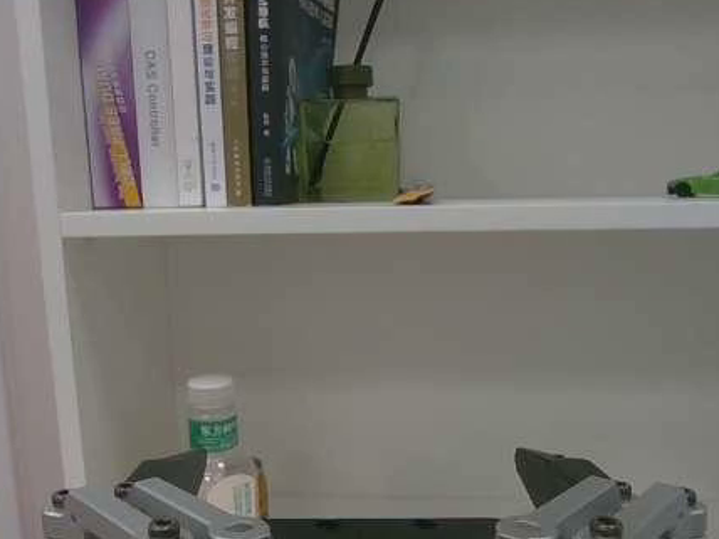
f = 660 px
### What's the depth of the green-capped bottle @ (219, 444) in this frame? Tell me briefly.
20.8in, roughly.

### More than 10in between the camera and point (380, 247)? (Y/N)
Y

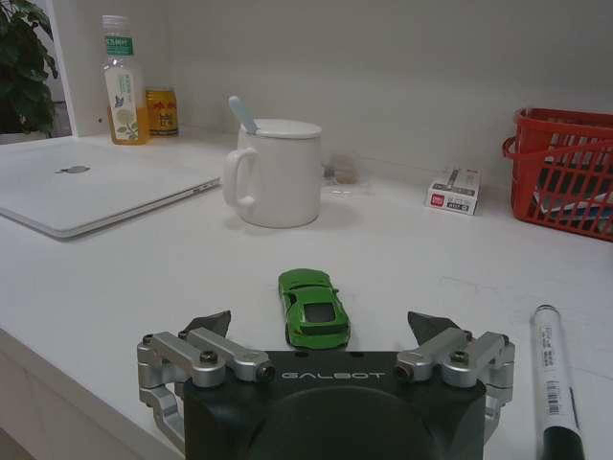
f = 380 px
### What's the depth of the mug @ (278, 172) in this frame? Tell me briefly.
14.0in, roughly.

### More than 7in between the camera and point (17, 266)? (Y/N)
Y

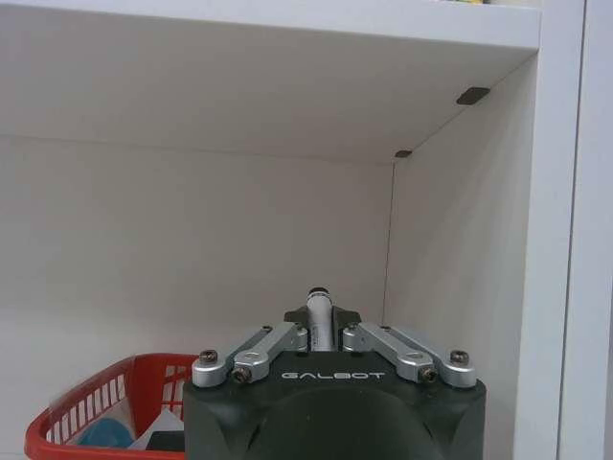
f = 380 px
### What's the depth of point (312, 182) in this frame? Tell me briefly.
15.4in, roughly.

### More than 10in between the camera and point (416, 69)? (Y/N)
N

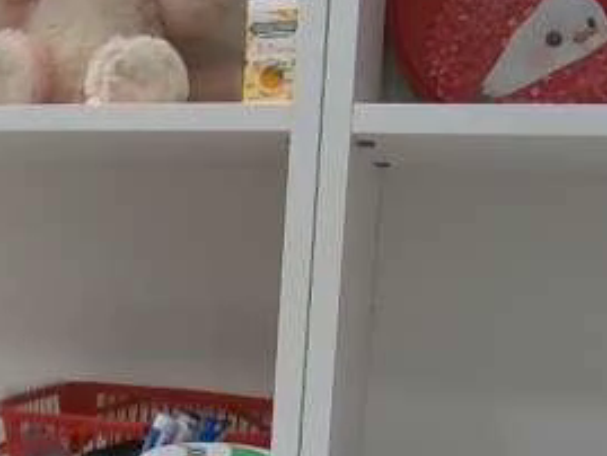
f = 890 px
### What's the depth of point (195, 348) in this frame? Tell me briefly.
32.7in, roughly.

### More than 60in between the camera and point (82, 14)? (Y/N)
N

